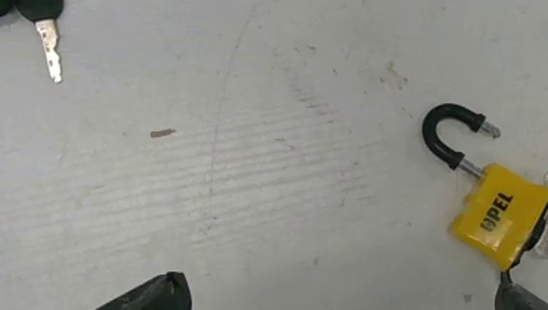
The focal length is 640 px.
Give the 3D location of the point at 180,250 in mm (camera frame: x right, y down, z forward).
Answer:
(-48, 50, 340)

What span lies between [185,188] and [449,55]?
0.524ft

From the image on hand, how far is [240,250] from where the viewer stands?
13.37 inches

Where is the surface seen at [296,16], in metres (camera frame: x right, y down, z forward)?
(0.013, -0.073, 0.352)

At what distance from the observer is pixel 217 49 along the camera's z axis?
13.80 inches

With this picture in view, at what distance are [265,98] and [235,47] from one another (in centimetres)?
3.0

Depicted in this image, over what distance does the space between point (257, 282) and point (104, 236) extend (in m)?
0.08

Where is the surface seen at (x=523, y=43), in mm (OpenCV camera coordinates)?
(139, -63, 350)

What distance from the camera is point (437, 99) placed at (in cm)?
34.7

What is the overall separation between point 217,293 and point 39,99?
0.13 m

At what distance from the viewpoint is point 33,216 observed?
1.123ft

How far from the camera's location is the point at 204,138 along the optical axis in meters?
0.35

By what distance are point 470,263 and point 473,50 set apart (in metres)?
0.12

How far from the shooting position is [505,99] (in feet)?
1.14

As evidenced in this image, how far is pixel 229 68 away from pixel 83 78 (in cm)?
7.5

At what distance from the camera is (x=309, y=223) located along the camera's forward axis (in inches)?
13.41

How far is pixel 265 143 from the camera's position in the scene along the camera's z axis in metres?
0.34

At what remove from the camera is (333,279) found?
0.34 m
